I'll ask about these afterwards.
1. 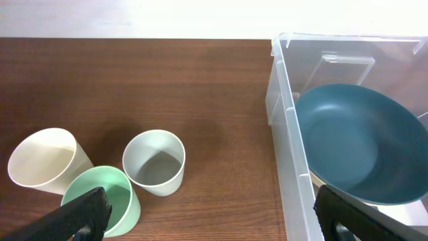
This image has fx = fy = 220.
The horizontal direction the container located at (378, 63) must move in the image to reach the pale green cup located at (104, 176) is left.
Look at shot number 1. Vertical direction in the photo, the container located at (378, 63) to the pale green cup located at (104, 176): down.
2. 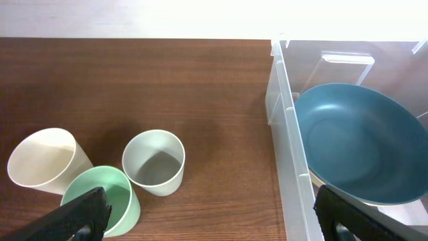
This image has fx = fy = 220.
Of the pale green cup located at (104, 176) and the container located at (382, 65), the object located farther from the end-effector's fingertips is the container.
